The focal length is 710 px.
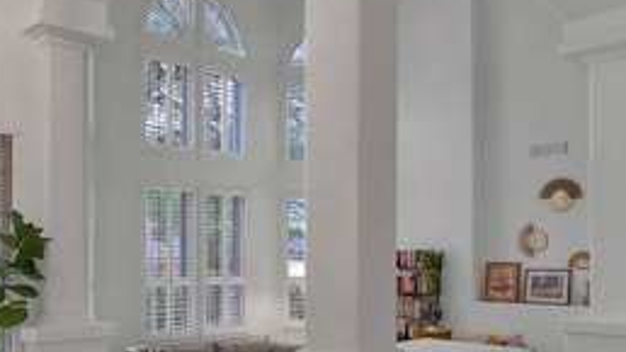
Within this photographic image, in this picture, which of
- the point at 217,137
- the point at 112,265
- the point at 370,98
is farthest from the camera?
the point at 217,137

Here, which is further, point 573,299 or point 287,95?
point 287,95

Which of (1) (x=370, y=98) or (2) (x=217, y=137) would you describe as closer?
(1) (x=370, y=98)

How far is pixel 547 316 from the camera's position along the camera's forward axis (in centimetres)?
815

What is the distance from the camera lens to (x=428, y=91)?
30.4ft

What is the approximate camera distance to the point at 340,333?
2.96 meters

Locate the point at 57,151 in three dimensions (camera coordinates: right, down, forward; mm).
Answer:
(-1911, -178, 5142)

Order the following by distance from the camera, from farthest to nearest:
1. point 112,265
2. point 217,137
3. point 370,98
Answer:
point 217,137
point 112,265
point 370,98

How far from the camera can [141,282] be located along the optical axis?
26.2ft

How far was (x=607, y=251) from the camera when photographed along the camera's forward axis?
18.7 feet

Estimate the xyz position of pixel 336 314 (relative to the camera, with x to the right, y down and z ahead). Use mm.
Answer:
(85, 586, 2993)

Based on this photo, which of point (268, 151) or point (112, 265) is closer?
point (112, 265)

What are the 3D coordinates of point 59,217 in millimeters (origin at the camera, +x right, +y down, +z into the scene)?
(-1890, 307, 5095)

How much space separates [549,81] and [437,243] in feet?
7.25

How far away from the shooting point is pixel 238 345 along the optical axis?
27.1 feet

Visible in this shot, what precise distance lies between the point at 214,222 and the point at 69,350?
4.18m

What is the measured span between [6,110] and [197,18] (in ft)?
14.0

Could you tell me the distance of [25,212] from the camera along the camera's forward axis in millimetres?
5120

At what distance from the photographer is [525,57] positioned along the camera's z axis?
8817 mm

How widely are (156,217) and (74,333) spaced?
3.42m

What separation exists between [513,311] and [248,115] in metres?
4.10

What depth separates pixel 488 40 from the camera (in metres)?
9.11

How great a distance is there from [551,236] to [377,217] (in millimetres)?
5818
